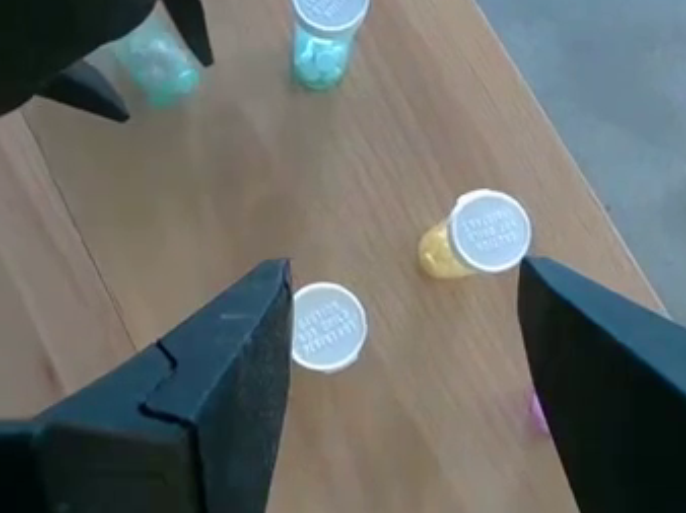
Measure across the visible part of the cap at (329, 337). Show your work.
True size ≈ 2.6 cm
Edge pixels: (329, 282), (329, 372)
Size in pixels = 372 − 282 = 90 px
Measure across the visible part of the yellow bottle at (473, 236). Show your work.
True size ≈ 2.5 cm
Edge pixels: (468, 193), (478, 271)
Size in pixels = √((478 − 468)² + (271 − 193)²) = 79 px
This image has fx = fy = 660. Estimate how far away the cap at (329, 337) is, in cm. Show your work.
Distance from the camera = focal length × true size ÷ size in pixels = 660 × 2.6 ÷ 90 = 19.1 cm
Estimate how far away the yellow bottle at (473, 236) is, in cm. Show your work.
Distance from the camera = focal length × true size ÷ size in pixels = 660 × 2.5 ÷ 79 = 20.9 cm
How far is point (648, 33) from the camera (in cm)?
144.2
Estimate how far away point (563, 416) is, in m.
0.090
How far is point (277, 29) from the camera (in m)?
0.291
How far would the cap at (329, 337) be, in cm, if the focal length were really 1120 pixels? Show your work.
Distance from the camera = focal length × true size ÷ size in pixels = 1120 × 2.6 ÷ 90 = 32.4 cm
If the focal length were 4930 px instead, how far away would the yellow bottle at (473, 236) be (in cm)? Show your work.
Distance from the camera = focal length × true size ÷ size in pixels = 4930 × 2.5 ÷ 79 = 156.0 cm
